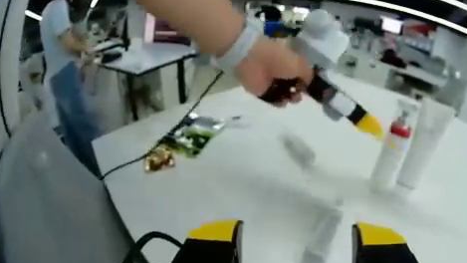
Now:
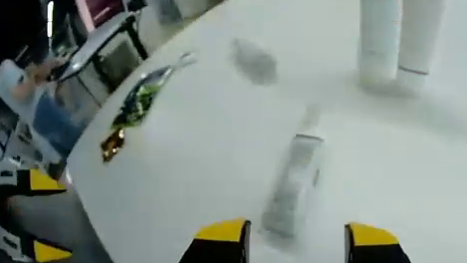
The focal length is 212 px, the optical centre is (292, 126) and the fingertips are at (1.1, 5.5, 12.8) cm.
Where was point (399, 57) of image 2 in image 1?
[400, 176]
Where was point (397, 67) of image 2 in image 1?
[397, 182]
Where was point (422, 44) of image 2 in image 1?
[416, 169]
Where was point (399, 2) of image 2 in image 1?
[409, 141]
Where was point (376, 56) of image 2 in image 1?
[386, 172]
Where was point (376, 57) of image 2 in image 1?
[386, 173]
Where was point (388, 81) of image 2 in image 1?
[389, 190]
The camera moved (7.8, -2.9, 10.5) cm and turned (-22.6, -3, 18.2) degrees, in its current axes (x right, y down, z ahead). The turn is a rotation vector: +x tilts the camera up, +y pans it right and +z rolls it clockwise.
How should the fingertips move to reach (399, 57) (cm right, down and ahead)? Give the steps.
Match in image 1: (400, 176)
Lens distortion: too large to triangulate
Estimated depth ~ 20.6 cm
Right of the camera ~ 12.0 cm
Down from the camera ~ -7.8 cm
Offset = (right, down, depth) - fingertips = (12.0, -7.8, 20.6) - (1.1, 5.5, 12.8) = (10.9, -13.3, 7.8) cm
Between the fingers? no
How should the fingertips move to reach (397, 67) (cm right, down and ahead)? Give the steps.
Match in image 1: (397, 182)
Lens distortion: too large to triangulate
Estimated depth ~ 21.6 cm
Right of the camera ~ 12.1 cm
Down from the camera ~ -6.9 cm
Offset = (right, down, depth) - fingertips = (12.1, -6.9, 21.6) - (1.1, 5.5, 12.8) = (11.0, -12.4, 8.8) cm
Between the fingers? no
